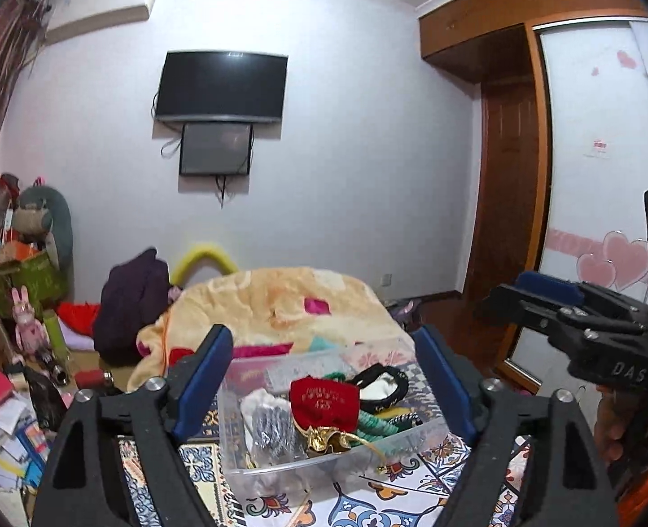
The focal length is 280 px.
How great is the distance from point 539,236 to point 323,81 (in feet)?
5.06

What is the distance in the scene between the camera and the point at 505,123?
5.604 feet

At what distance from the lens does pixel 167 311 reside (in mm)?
776

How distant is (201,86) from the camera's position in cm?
117.4

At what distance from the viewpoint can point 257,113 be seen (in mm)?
1343

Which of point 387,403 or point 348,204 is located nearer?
point 387,403

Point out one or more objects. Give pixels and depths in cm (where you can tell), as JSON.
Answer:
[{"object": "beige blanket", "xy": [280, 306], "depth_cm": 84.0}, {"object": "red drawstring pouch", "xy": [325, 403], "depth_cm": 23.6}, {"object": "wooden door", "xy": [511, 190], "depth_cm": 178.5}, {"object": "clear plastic bin", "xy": [428, 430]}]

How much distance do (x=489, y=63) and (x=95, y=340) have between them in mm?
2780

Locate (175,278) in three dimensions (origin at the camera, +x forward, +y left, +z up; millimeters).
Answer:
(1472, 880, -94)

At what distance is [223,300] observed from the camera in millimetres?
823

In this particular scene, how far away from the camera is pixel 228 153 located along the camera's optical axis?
135.1 cm

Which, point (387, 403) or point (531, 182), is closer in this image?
point (387, 403)

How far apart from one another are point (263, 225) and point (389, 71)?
1.43 meters

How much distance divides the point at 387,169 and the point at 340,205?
0.44 metres

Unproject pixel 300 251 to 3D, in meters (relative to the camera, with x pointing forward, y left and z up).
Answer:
(1.751, 0.150, 0.078)

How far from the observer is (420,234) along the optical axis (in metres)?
2.09

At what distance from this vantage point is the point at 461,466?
0.766ft

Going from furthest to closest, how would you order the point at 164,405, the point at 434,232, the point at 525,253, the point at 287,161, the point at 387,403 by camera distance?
the point at 434,232, the point at 525,253, the point at 287,161, the point at 387,403, the point at 164,405
